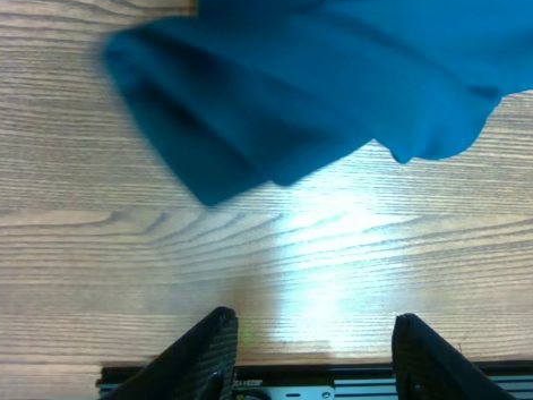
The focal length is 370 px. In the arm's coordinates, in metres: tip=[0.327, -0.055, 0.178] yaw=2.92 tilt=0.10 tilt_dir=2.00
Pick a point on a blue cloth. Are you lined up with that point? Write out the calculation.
Blue cloth: at (265, 84)
Where the gripper would land: (301, 107)
Gap right in the picture ≈ -0.024 m
Gap up in the picture ≈ 0.015 m
Picture right, in the arm's axes = (cos(yaw), sin(yaw)) = (cos(2.92), sin(2.92)) = (-0.976, 0.220)
Picture up, in the arm's axes = (-sin(yaw), cos(yaw)) = (-0.220, -0.976)
Move = gap right × picture right + gap up × picture up = -0.024 × (-0.976, 0.220) + 0.015 × (-0.220, -0.976) = (0.020, -0.020) m
Target = tip + move = (0.327, -0.055) + (0.020, -0.020) = (0.347, -0.075) m
Distance to move = √(0.020² + (-0.020)²) = 0.028 m
Lined up (within 0.02 m)? 0.028 ≥ 0.02, so no
